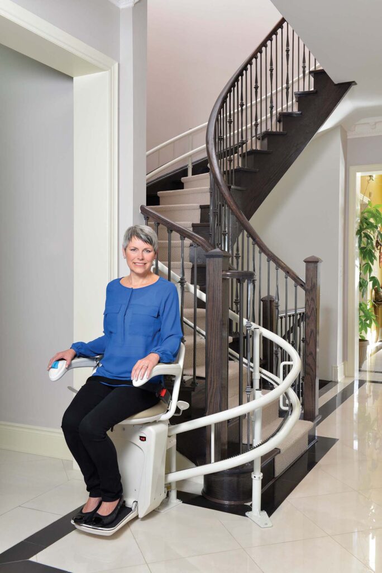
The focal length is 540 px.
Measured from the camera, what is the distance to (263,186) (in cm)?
535

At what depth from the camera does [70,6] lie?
9.70 ft

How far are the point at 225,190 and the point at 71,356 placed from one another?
187 cm

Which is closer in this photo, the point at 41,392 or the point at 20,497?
the point at 20,497

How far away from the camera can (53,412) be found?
12.1 feet

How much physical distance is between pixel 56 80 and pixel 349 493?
3.17 meters

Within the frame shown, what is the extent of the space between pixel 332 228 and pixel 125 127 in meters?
3.93

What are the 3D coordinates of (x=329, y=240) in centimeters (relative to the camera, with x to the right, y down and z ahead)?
(172, -57, 666)

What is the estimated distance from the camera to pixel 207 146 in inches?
166

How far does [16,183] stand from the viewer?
376cm

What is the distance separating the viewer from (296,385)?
4504 mm

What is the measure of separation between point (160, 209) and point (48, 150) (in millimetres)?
1718

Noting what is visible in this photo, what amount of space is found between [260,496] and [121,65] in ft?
8.72

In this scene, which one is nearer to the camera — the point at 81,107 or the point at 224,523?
the point at 224,523

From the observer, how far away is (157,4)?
7.17m

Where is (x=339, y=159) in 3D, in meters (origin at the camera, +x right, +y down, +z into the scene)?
(1.82, -1.56, 6.60)

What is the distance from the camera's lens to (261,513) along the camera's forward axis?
2760mm

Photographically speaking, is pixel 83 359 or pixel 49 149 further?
pixel 49 149

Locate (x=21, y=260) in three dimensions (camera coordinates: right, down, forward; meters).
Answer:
(-1.19, -0.18, 3.78)

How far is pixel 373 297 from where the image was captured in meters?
10.2

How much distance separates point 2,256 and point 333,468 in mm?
2708

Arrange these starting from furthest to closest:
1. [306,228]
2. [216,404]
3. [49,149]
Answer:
[306,228] → [49,149] → [216,404]

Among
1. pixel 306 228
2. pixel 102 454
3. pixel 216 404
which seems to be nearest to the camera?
pixel 102 454
